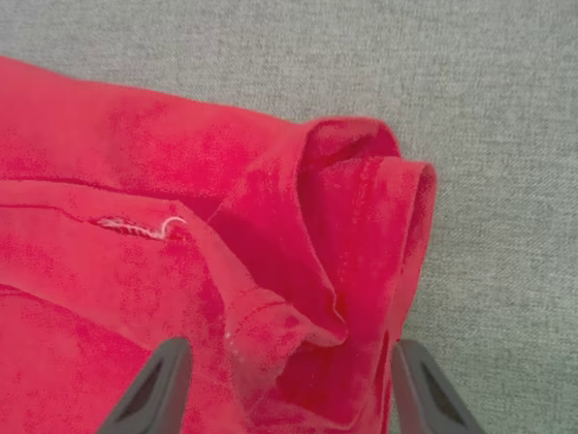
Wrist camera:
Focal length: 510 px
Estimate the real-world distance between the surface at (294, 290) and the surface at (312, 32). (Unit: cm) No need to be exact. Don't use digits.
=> Ten centimetres
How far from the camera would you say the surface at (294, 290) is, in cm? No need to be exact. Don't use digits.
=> Fourteen centimetres
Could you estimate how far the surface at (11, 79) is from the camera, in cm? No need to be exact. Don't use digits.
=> Nineteen centimetres
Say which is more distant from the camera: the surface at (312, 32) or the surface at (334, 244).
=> The surface at (312, 32)
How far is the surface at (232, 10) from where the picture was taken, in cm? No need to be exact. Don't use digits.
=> Twenty centimetres
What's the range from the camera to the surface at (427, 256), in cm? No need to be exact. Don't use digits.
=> Sixteen centimetres
